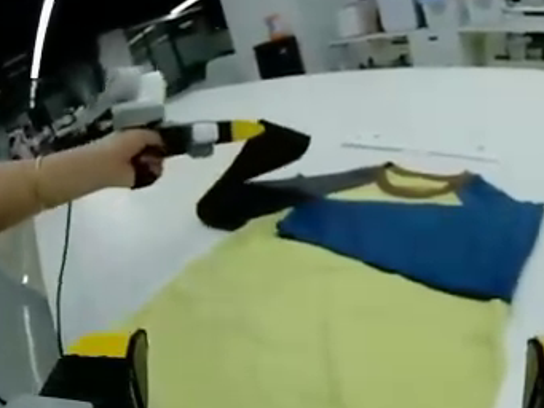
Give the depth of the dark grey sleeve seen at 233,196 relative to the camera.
about 0.509 metres

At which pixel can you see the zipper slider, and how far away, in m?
zipper slider not found

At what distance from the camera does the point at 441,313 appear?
about 0.244 metres

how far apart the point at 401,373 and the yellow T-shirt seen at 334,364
about 0.054 metres

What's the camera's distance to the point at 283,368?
about 0.255 metres

